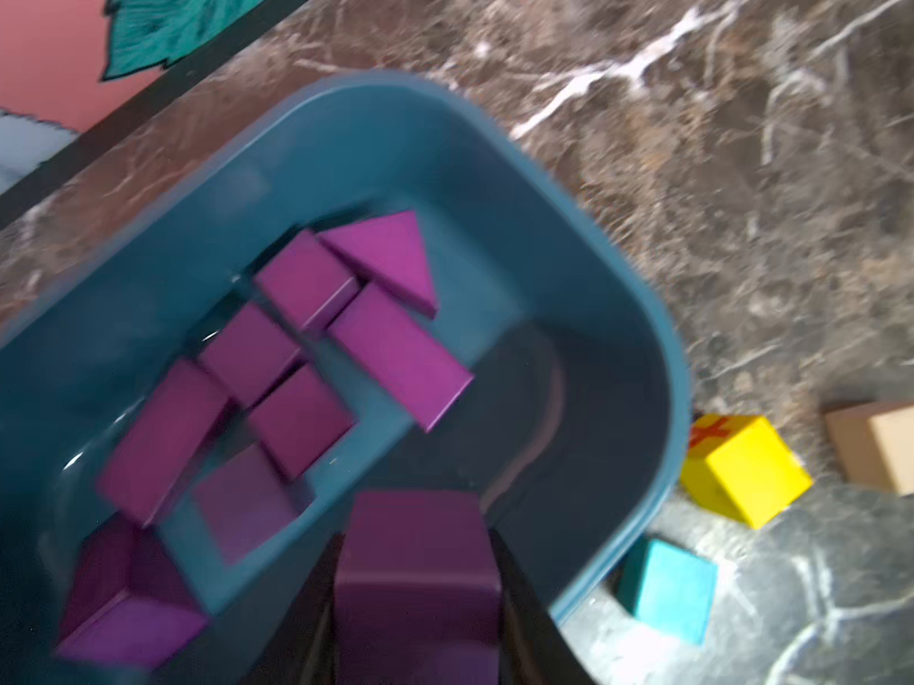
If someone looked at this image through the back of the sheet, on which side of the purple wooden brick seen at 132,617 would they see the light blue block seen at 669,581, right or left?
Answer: Left
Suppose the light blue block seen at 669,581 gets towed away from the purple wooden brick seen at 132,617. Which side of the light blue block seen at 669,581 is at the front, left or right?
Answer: Right
